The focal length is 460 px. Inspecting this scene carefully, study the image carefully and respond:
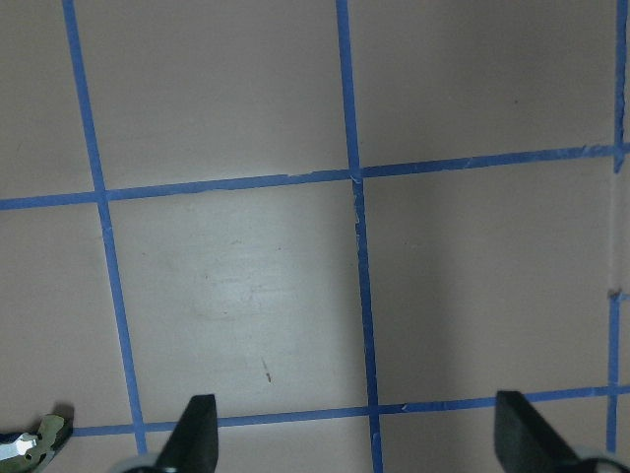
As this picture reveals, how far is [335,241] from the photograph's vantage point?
43.3 cm

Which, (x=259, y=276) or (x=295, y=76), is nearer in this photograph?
(x=295, y=76)

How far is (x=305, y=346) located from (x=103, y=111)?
0.948 feet

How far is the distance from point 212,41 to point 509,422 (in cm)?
38.2

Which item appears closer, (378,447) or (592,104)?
(592,104)

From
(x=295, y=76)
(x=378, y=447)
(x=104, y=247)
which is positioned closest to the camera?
(x=295, y=76)

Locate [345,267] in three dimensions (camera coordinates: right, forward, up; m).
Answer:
(0.026, 0.437, -0.028)

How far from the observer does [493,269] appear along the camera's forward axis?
0.437 m

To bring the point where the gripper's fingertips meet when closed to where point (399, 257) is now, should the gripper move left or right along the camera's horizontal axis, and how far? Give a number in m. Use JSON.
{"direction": "right", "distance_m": 0.065}

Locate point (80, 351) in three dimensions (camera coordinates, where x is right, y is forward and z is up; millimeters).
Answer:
(-236, 453, -112)

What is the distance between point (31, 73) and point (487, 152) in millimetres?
419

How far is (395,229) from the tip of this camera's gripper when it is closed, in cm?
28.5

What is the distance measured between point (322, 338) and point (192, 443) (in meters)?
0.337

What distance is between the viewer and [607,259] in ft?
1.425

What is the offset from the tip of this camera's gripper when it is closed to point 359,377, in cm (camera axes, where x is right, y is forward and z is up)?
(3.0, 29.6, -8.2)

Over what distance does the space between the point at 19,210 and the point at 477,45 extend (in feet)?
1.466

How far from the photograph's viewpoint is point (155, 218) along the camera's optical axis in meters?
0.430

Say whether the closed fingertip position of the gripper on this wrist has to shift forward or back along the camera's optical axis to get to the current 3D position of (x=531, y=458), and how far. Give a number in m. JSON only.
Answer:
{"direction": "back", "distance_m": 0.040}

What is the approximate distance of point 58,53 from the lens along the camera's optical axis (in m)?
0.404

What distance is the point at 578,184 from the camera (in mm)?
423

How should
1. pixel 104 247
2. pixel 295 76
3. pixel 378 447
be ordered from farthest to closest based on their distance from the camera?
pixel 378 447 > pixel 104 247 > pixel 295 76

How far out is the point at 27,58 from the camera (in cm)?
40.5

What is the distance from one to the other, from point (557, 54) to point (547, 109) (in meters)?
0.048

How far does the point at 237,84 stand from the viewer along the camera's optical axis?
16.09 inches

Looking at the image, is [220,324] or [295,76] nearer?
[295,76]

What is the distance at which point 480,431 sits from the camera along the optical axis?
46.6 centimetres

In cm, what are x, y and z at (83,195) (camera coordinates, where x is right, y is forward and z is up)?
(-21.9, 42.6, 4.0)
